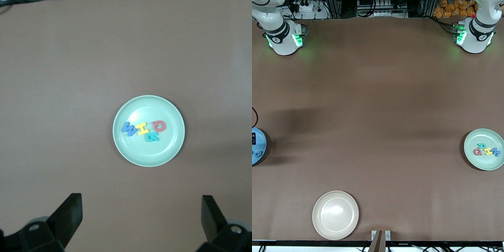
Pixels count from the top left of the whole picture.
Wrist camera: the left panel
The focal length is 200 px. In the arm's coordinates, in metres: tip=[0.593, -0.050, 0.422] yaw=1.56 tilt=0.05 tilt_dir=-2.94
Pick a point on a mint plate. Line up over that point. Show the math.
Mint plate: pixel (149, 130)
Going straight down, the gripper lands at: (153, 144)
Error right in the image ≈ -0.011 m
Error up in the image ≈ 0.039 m
Image right, in the arm's axes = (cos(yaw), sin(yaw)) = (cos(1.56), sin(1.56)) = (0.011, 1.000)
Image up, in the arm's axes = (-sin(yaw), cos(yaw)) = (-1.000, 0.011)
Move = error right × image right + error up × image up = -0.011 × (0.011, 1.000) + 0.039 × (-1.000, 0.011) = (-0.039, -0.011) m
New position = tip + move = (0.593, -0.050) + (-0.039, -0.011) = (0.554, -0.061) m
Length of the move = √((-0.039)² + (-0.011)²) = 0.041 m
Lined up before the move (within 0.02 m)? 0.041 ≥ 0.02, so no
